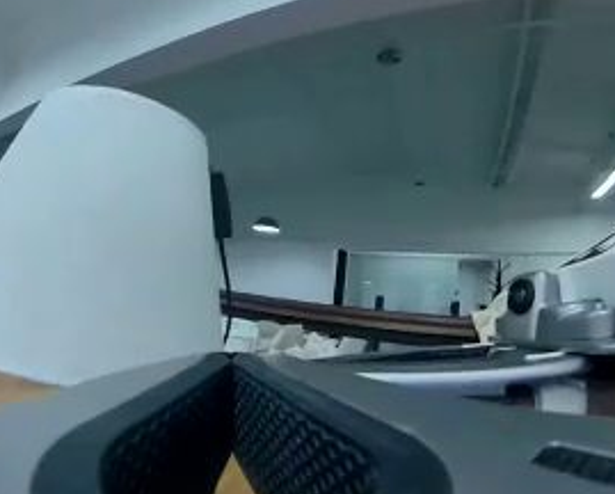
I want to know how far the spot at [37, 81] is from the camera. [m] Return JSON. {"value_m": 2.34}
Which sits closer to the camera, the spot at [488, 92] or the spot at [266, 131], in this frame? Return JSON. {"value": "spot at [488, 92]"}
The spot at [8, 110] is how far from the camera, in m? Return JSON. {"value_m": 2.57}
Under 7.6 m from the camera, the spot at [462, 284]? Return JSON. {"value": true}
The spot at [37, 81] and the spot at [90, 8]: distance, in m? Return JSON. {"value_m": 0.90}
